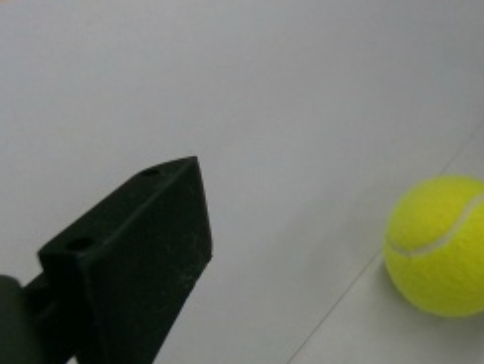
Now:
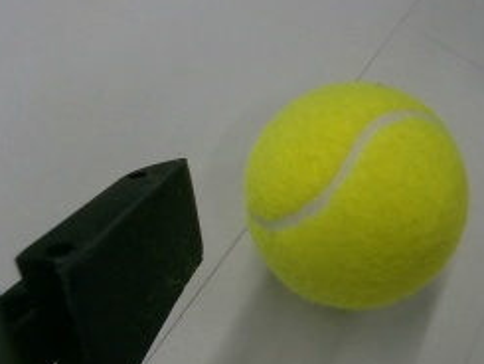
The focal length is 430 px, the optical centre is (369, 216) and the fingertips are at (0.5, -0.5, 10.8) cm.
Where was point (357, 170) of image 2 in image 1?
[466, 223]
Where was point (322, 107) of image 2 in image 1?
[445, 187]
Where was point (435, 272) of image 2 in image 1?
out of view
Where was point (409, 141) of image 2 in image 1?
out of view
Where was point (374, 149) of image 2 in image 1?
[476, 212]
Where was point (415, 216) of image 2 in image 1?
out of view
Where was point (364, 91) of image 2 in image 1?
[467, 180]
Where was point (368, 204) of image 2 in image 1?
[471, 243]
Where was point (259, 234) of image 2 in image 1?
[397, 259]
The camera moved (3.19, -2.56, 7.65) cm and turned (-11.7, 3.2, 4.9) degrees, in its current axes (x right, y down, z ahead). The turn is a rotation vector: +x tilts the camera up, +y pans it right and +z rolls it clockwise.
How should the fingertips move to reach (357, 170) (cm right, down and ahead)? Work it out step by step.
In image 1: (466, 223)
Lens distortion: small
With the camera's turn undone = (466, 223) rotated by (11.7, -3.2, -4.9) degrees = (439, 127)
Parallax in x = 439 - 357 = 82 px
Pixels from centre = 439 - 369 = 70 px
Depth = (focal length * move right - pixels from centre * move ahead) / parallax = (430 * 3.19 - 70 * 7.65) / 82 = (1371.7 - 535.5) / 82 = 836.2 / 82 = 10.2 cm
Right of the camera = (x - centre x) * depth / focal length = (357 - 369) * 10.2 / 430 = -0.3 cm
Down from the camera = (y - centre y) * depth / focal length = (170 - 216) * 10.2 / 430 = -1.1 cm
Offset = (right, down, depth) - fingertips = (-0.3, -1.1, 10.2) - (0.5, -0.5, 10.8) = (-0.8, -0.6, -0.6) cm
Between the fingers? yes
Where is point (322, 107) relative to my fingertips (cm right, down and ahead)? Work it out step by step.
In image 1: (445, 187)
Lens distortion: small
With the camera's turn undone = (445, 187) rotated by (11.7, -3.2, -4.9) degrees = (416, 91)
Parallax in x = 416 - 322 = 94 px
Pixels from centre = 416 - 369 = 47 px
Depth = (focal length * move right - pixels from centre * move ahead) / parallax = (430 * 3.19 - 47 * 7.65) / 94 = (1371.7 - 359.55) / 94 = 1012.15 / 94 = 10.8 cm
Right of the camera = (x - centre x) * depth / focal length = (322 - 369) * 10.8 / 430 = -1.2 cm
Down from the camera = (y - centre y) * depth / focal length = (107 - 216) * 10.8 / 430 = -2.7 cm
Offset = (right, down, depth) - fingertips = (-1.2, -2.7, 10.8) - (0.5, -0.5, 10.8) = (-1.7, -2.2, 0.0) cm
Between the fingers? no
